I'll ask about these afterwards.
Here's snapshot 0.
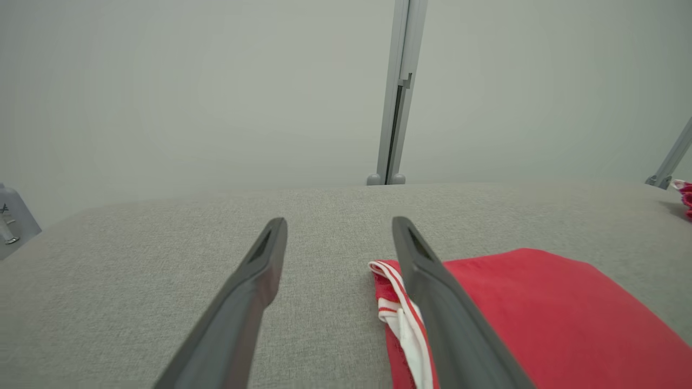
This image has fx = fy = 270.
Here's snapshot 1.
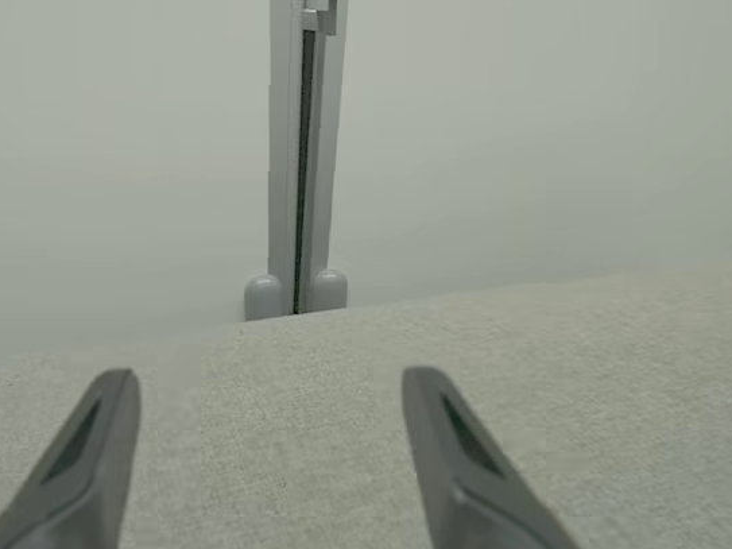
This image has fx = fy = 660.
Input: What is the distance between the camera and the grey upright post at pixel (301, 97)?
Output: Around 63.4 centimetres
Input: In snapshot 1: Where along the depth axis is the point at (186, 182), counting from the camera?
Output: Around 61.1 centimetres
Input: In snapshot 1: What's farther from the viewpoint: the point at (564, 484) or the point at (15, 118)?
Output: The point at (15, 118)
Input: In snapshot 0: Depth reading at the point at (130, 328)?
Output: Around 19.2 centimetres
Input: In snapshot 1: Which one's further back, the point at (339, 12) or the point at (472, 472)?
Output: The point at (339, 12)
